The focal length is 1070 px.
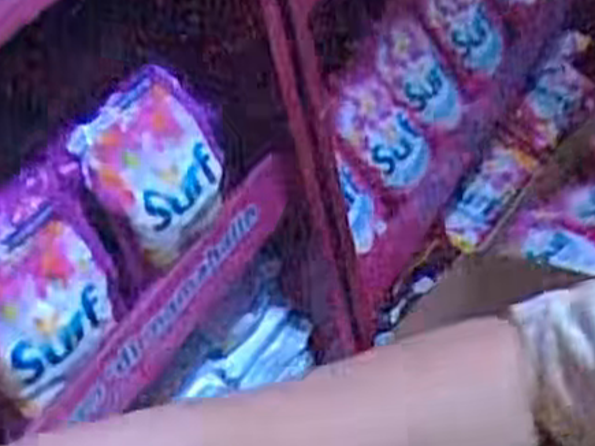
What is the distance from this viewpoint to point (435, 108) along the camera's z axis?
0.981 meters

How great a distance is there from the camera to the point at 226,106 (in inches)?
26.48

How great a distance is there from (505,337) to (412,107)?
597 mm

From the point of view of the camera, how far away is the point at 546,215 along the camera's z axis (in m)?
1.069

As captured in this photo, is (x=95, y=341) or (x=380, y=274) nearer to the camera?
(x=95, y=341)

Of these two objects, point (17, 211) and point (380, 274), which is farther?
point (380, 274)

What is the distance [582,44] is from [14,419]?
843mm

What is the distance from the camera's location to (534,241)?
103.1 cm

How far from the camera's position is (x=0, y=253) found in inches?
21.56

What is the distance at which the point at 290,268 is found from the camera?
80.6 cm

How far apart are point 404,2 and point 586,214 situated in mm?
307

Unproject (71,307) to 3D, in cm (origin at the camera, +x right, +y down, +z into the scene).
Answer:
(-11.6, 4.4, 57.3)

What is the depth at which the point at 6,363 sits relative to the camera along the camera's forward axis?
550 millimetres

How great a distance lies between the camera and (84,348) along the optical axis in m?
0.585

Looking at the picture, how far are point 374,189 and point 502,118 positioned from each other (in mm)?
265

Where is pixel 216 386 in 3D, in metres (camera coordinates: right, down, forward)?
(-0.055, 0.113, 0.747)

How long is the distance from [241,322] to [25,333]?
0.810 feet

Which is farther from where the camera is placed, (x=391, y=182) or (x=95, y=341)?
(x=391, y=182)

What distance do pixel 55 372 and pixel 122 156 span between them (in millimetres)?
121

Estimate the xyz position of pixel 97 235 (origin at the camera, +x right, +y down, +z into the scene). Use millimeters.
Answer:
(-105, 8, 592)

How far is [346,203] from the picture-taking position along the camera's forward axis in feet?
2.756
